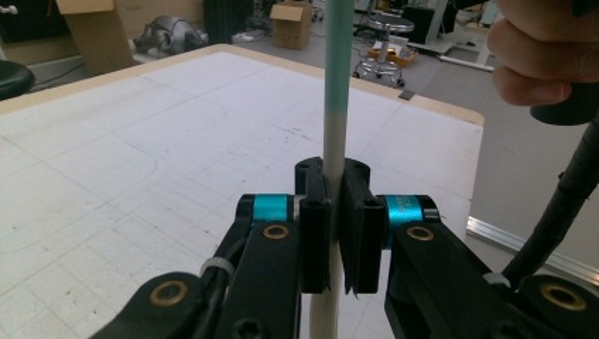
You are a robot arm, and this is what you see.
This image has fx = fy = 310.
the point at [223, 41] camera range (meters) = 1.36
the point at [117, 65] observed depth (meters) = 2.04
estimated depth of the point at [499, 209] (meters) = 1.26
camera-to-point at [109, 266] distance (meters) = 0.21
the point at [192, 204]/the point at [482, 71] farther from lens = point at [482, 71]
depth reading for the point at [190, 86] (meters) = 0.47
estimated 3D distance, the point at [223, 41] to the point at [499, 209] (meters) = 1.38
